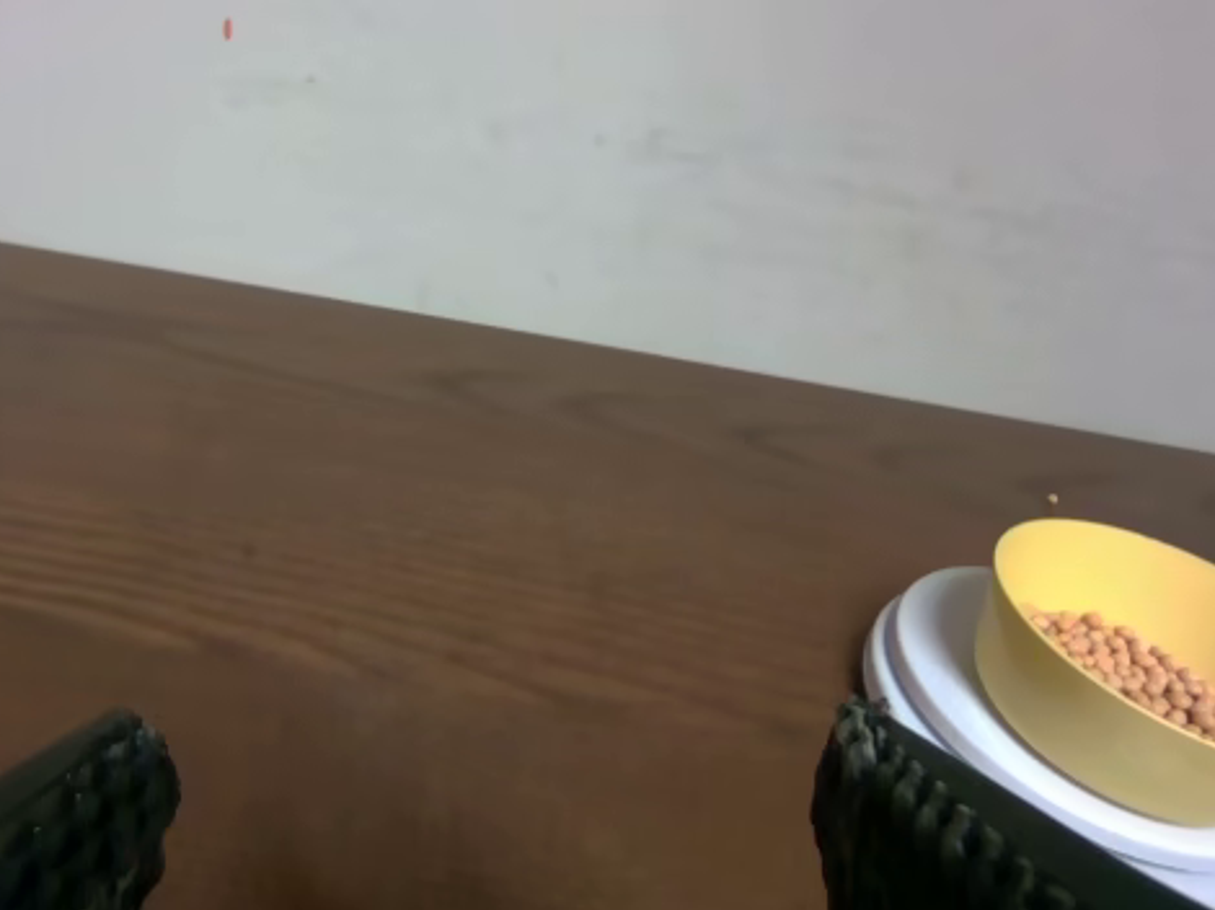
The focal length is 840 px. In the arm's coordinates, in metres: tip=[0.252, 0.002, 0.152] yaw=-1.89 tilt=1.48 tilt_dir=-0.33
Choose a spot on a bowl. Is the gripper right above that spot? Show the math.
Bowl: pixel (1143, 678)
Going straight down, the gripper lands: below the picture
Error right in the picture: about 0.266 m
Error up in the picture: about 0.166 m
Picture right, in the arm's axes = (cos(yaw), sin(yaw)) = (cos(-1.89), sin(-1.89)) = (-0.314, -0.949)
Picture up, in the arm's axes = (-sin(yaw), cos(yaw)) = (0.949, -0.314)
Move = error right * picture right + error up * picture up = 0.266 * (-0.314, -0.949) + 0.166 * (0.949, -0.314) = (0.074, -0.305) m
Target = tip + move = (0.252, 0.002) + (0.074, -0.305) = (0.326, -0.303) m
Length of the move = sqrt(0.074^2 + (-0.305)^2) = 0.314 m
Lined up (within 0.02 m)? 0.314 >= 0.02, so no
